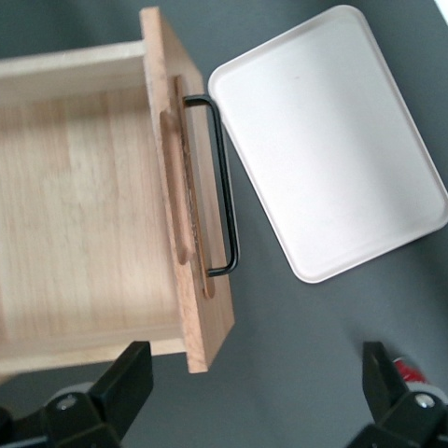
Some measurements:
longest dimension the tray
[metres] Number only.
0.395
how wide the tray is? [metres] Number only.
0.276
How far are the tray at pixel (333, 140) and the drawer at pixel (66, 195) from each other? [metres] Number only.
0.389
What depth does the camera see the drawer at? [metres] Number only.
0.399
